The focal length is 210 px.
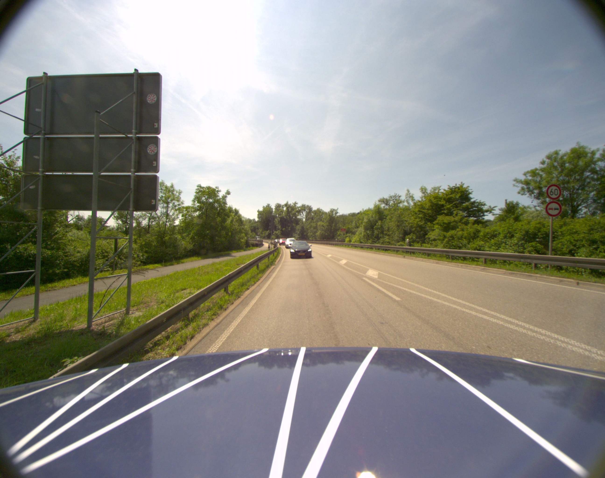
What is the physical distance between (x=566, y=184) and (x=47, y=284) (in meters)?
47.4

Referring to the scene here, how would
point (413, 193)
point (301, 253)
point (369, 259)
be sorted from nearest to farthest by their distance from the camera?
point (369, 259) < point (301, 253) < point (413, 193)

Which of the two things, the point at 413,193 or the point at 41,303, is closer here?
the point at 41,303

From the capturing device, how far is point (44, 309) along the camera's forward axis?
6400mm

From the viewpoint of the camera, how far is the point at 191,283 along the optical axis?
25.4ft

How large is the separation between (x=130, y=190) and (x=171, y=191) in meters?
14.5

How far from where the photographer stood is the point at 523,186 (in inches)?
1192

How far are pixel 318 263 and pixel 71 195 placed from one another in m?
11.7

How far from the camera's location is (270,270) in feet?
36.7

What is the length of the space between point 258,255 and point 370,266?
11205 millimetres

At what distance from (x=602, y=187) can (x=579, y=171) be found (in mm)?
3393

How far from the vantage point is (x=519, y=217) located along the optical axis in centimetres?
3409

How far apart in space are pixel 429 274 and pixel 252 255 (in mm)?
15080

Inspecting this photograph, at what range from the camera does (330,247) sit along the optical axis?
32097mm

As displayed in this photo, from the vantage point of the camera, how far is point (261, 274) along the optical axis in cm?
930

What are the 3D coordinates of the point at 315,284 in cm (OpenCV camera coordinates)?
(44, 159, 790)

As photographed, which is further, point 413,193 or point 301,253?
point 413,193

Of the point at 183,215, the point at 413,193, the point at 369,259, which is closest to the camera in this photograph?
the point at 369,259

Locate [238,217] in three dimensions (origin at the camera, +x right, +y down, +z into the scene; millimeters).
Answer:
(-8477, -3165, 27833)

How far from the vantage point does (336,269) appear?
11.3 meters

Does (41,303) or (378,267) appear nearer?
(41,303)

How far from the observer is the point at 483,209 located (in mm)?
19126

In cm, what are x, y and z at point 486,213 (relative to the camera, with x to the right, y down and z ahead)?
(1600, -240, 1859)
